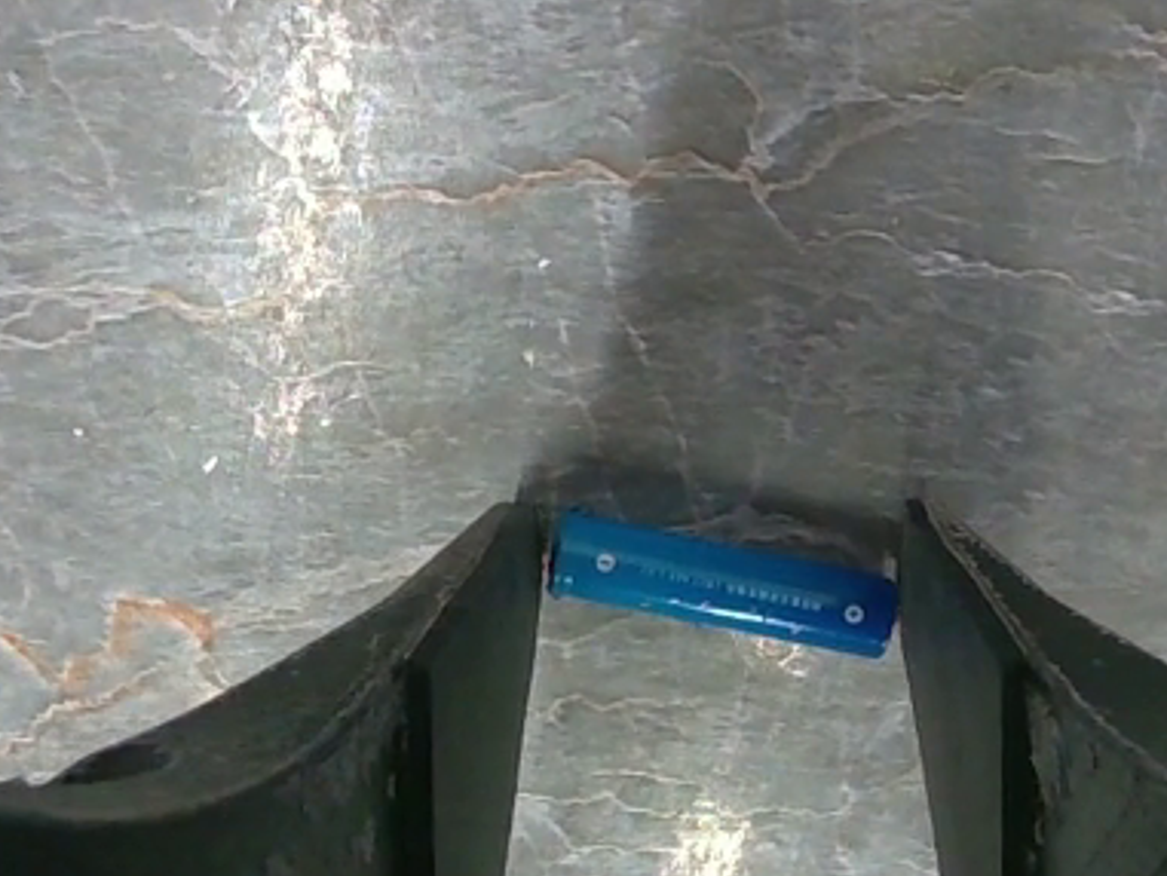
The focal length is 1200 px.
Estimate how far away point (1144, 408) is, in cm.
14.7
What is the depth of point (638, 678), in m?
0.160
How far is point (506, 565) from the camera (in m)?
0.131
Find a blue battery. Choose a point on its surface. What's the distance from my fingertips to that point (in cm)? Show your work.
Where the fingertips would meet: at (714, 537), depth ≈ 14.9 cm
Blue battery: at (724, 583), depth ≈ 14.6 cm
Forward = object depth - fingertip depth = 14.6 - 14.9 = -0.3 cm
Right of the fingertips ≈ 0.1 cm
Down from the fingertips ≈ 0.5 cm
Total distance = sqrt(forward^2 + right^2 + down^2) = sqrt((-0.3)^2 + 0.1^2 + 0.5^2) = 0.6 cm
